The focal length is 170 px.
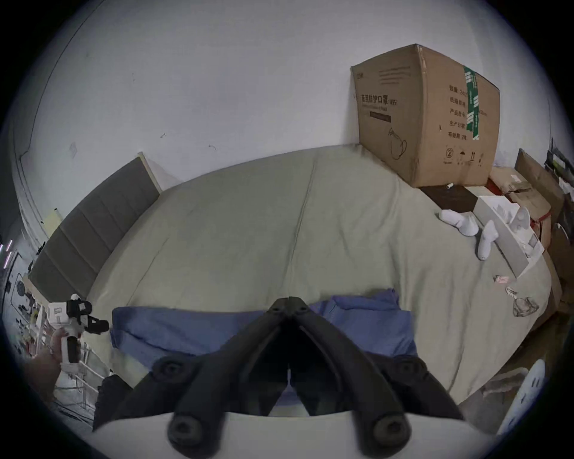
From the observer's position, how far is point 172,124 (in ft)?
2.663

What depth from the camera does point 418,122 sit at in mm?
351

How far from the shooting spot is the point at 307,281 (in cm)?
31.6

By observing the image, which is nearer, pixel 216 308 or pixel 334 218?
pixel 216 308

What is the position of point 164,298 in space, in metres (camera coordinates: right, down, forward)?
(-0.315, 0.176, 0.339)

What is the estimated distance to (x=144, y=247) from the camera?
1.787 ft

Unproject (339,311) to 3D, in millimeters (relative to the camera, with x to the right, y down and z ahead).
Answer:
(85, 132, 247)

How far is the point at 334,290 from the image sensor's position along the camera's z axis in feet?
0.951

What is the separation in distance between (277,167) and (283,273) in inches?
24.19

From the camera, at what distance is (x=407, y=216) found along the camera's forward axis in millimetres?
386

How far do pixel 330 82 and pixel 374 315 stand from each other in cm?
108.2

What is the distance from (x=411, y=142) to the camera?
1.407 feet

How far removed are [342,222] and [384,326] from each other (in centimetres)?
27.4

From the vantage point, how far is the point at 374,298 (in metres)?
0.254

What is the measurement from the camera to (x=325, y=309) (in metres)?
0.256

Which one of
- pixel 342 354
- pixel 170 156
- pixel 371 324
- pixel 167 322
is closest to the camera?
pixel 342 354

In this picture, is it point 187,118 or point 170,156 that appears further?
point 170,156

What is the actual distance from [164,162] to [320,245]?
1.272 m

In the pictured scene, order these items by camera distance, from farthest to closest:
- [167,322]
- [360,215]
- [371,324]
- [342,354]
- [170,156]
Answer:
[170,156]
[360,215]
[167,322]
[371,324]
[342,354]

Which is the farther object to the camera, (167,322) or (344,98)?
(344,98)

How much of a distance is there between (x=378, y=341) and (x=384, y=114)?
2.608 ft

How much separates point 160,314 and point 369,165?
0.891 metres

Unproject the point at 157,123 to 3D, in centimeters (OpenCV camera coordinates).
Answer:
(-88.5, -72.7, 78.3)
